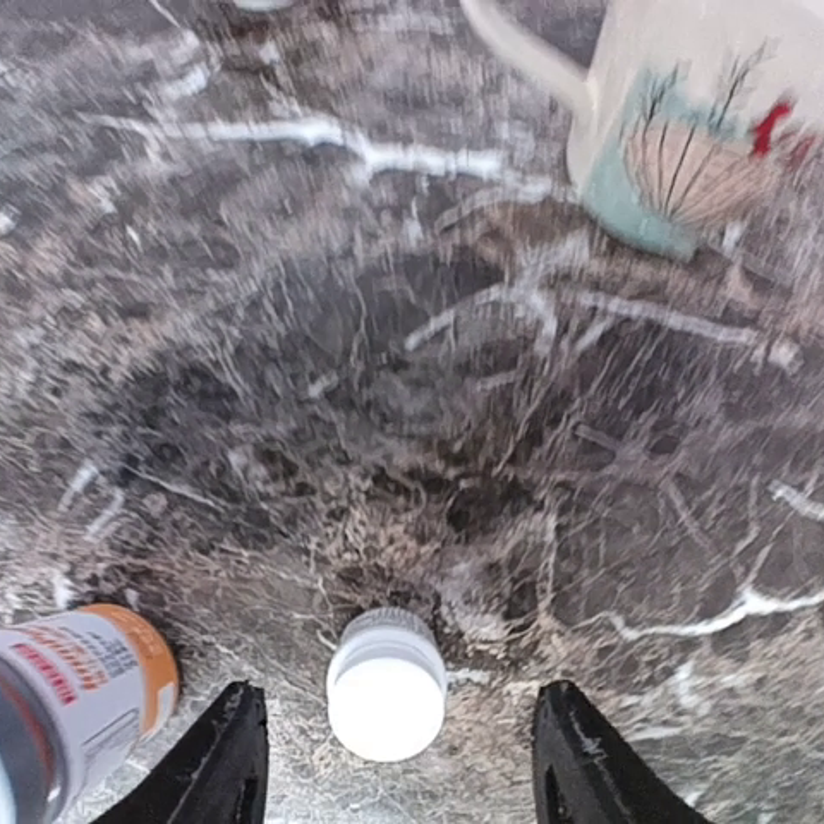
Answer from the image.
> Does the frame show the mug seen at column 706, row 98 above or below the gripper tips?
Above.
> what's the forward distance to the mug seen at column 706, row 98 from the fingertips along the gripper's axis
Approximately 8.9 cm.
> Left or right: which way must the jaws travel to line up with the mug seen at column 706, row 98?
Right.
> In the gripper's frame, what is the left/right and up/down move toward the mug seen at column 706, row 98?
8.2 cm right, 10.8 cm up.
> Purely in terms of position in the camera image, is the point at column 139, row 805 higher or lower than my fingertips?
Lower.
